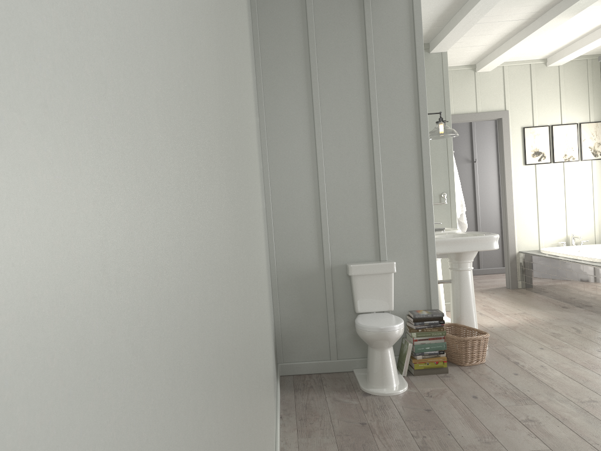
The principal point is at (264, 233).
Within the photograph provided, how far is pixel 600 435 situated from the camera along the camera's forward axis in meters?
2.51

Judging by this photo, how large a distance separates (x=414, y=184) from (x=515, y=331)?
5.98 feet

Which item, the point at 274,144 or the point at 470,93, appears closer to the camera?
the point at 274,144

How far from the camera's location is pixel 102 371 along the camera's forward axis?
30cm

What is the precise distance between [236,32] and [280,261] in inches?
83.8

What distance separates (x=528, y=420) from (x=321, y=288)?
4.96ft

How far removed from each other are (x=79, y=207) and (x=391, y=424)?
2841 millimetres

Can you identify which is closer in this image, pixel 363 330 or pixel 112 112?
pixel 112 112

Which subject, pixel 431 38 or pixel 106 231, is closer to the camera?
pixel 106 231

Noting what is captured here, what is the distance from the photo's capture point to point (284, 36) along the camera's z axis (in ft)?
12.0

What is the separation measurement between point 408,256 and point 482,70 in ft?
12.2

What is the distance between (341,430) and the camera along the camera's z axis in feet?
9.13

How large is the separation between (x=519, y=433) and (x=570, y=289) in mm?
3343

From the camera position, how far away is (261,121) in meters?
3.67

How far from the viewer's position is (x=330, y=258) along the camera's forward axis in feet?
12.2

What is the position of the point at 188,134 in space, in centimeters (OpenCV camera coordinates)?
(-9, -12, 65)

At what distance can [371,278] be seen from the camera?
11.8 ft

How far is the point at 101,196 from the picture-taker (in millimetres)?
317

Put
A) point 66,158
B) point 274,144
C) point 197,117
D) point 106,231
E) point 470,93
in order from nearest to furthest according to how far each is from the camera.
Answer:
point 66,158, point 106,231, point 197,117, point 274,144, point 470,93

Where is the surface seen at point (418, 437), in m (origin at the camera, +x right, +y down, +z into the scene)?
(0.78, 1.03, 2.63)

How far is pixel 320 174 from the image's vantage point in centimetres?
367

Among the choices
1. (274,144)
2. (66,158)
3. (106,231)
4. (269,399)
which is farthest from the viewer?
(274,144)

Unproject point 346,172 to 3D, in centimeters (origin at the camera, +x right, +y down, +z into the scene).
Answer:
(58, -43, 368)
